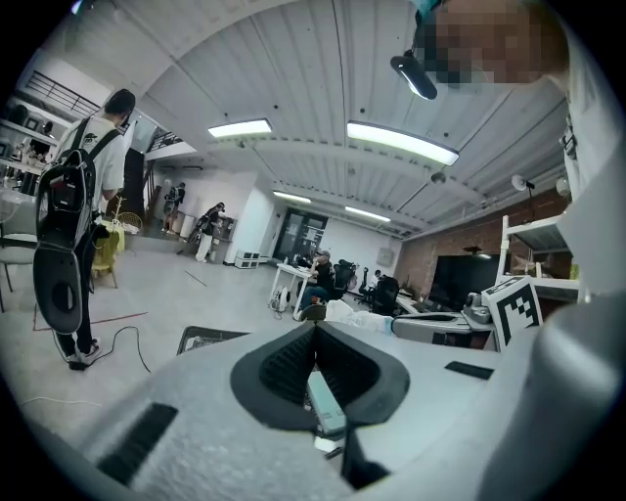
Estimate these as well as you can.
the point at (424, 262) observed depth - 323 cm
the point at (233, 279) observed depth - 308 cm
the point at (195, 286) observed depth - 206 cm
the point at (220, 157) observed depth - 328 cm
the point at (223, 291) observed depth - 236 cm
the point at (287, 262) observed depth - 268 cm
